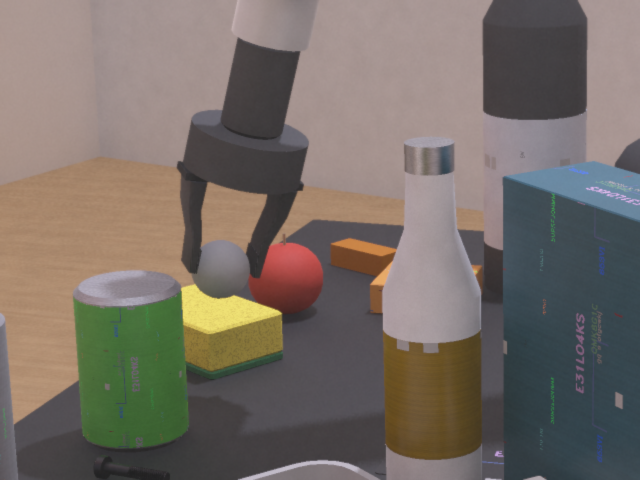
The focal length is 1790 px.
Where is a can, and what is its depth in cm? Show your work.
Position in the image: (131, 360)
Edge pixels: (125, 271), (137, 451)
Span in the image = sqrt((137 - 125)^2 + (451 - 271)^2) = 180 px
Physical span ≈ 12.5 cm
Distance = focal length * physical span / span in the image = 1790 * 12.5 / 180 = 124.3 cm
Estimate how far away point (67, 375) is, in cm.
406.8
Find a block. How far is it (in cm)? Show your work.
Position in the image: (361, 256)
Edge pixels: (357, 270), (364, 242)
Span in the image = sqrt((364 - 357)^2 + (270 - 242)^2) = 29 px
Physical span ≈ 2.8 cm
Distance = focal length * physical span / span in the image = 1790 * 2.8 / 29 = 172.8 cm
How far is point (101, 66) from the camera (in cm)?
615.6
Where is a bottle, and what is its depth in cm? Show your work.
Position in the image: (432, 330)
Edge pixels: (383, 309), (480, 308)
Span in the image = sqrt((480 - 383)^2 + (309 - 308)^2) = 97 px
Physical span ≈ 5.8 cm
Distance = focal length * physical span / span in the image = 1790 * 5.8 / 97 = 107.0 cm
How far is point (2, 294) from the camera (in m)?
4.695
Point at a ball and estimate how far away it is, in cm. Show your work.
Position in the image: (222, 269)
Edge pixels: (214, 297), (230, 242)
Span in the image = sqrt((230 - 214)^2 + (297 - 242)^2) = 57 px
Physical span ≈ 4.1 cm
Distance = focal length * physical span / span in the image = 1790 * 4.1 / 57 = 128.8 cm
